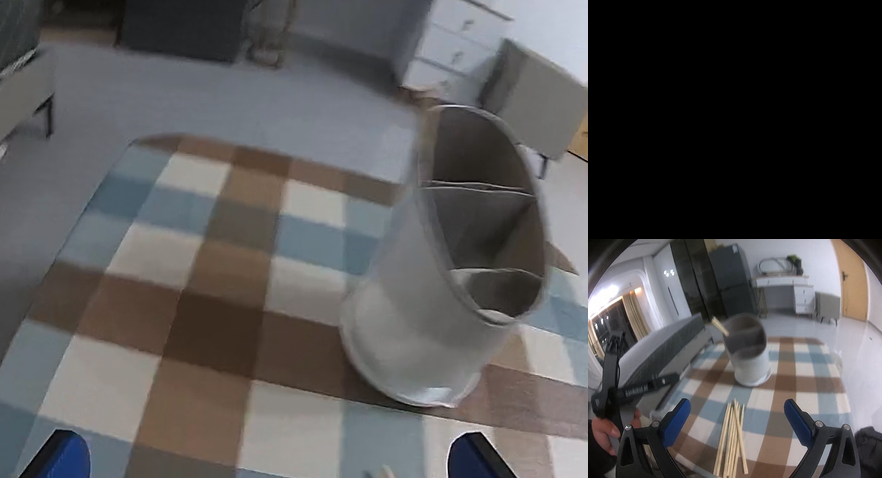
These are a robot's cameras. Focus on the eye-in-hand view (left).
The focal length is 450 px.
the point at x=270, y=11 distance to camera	198.4cm
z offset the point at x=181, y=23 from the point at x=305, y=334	128.3cm
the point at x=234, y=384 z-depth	27.7cm
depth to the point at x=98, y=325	28.3cm
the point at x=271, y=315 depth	33.0cm
